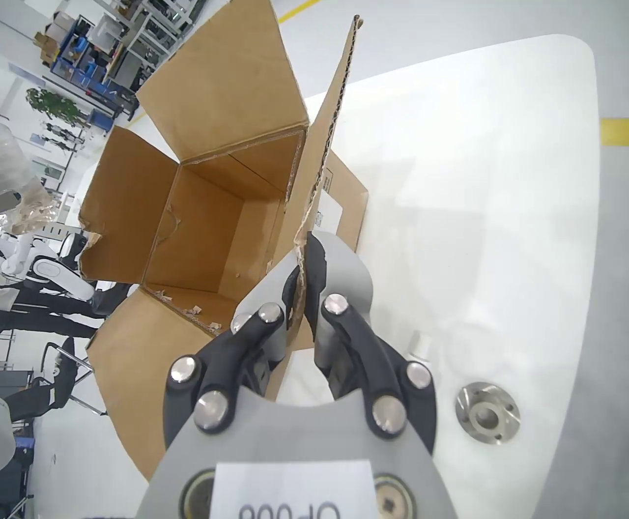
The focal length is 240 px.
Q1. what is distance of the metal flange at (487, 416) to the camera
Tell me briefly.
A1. Its depth is about 8.1 inches.

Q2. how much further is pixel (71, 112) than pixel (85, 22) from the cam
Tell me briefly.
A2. 34.3 inches.

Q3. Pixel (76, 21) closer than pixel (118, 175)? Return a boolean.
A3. false

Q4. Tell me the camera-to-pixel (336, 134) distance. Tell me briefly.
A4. Estimated at 17.1 inches.

